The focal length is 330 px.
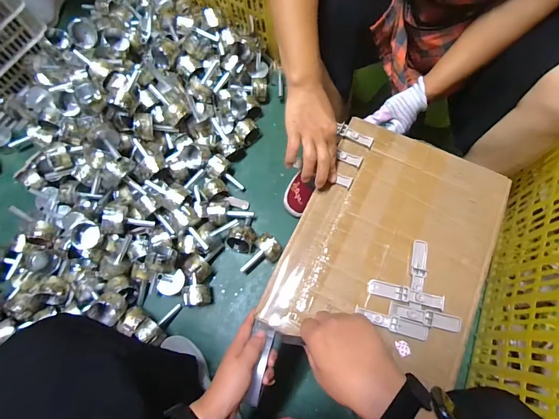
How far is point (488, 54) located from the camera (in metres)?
0.54

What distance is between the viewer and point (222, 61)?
0.85m

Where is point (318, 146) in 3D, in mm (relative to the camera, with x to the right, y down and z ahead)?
(56, -91, 471)

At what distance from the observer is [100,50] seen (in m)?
0.81

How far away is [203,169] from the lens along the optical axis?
2.673 ft

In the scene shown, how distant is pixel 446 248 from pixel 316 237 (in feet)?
0.64

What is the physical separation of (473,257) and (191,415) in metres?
0.44

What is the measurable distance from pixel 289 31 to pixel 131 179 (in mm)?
513

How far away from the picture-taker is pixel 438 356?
0.44m

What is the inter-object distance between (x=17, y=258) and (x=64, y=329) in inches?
21.76

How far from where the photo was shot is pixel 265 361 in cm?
45.3

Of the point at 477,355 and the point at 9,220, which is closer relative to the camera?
the point at 477,355

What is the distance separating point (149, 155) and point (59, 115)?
0.847 ft

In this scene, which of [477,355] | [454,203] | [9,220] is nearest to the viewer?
[454,203]

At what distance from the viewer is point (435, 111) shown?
0.87 meters

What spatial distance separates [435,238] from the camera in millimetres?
499

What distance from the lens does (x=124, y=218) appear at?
2.418 feet

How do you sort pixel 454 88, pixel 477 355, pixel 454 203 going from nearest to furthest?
pixel 454 203
pixel 454 88
pixel 477 355

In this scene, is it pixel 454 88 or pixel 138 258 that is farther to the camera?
pixel 138 258

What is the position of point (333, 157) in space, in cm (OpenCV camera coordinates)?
(8.2, -7.9, 49.8)

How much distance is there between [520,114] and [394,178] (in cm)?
21.2

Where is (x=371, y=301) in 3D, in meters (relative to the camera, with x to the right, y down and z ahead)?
(0.128, 0.129, 0.457)

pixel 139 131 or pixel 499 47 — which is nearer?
pixel 499 47
